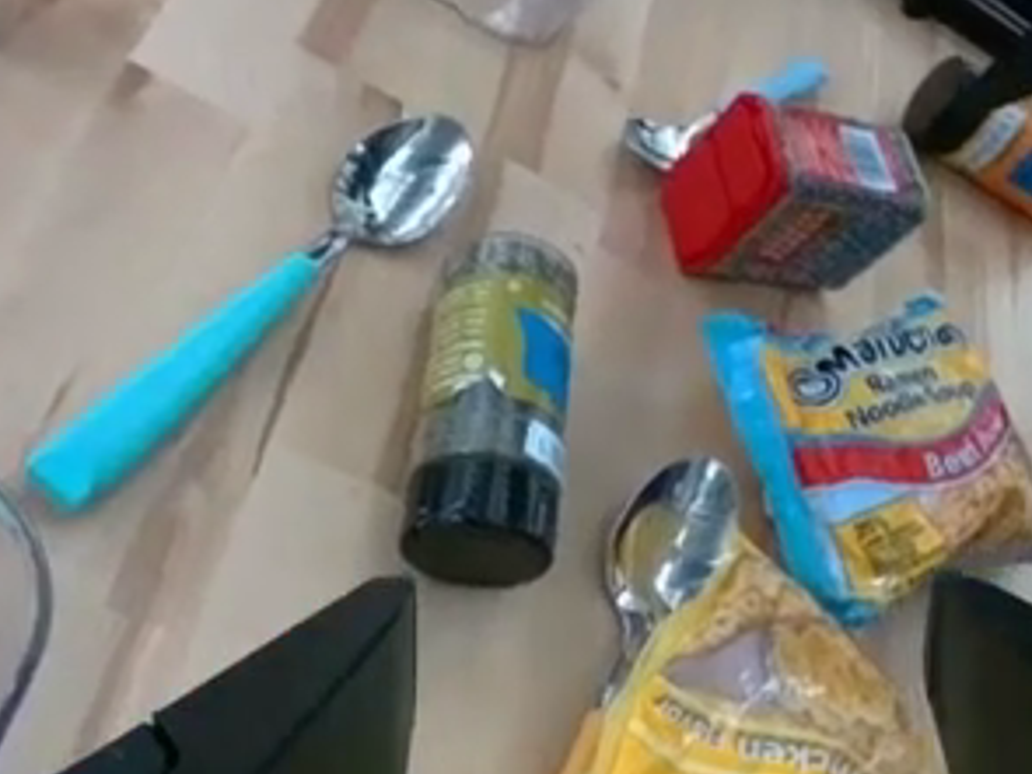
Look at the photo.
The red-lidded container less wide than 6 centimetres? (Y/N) N
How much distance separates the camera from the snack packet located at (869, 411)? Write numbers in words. forty-one centimetres
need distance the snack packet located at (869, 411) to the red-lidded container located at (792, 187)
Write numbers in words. nine centimetres
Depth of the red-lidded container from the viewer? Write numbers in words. forty-one centimetres
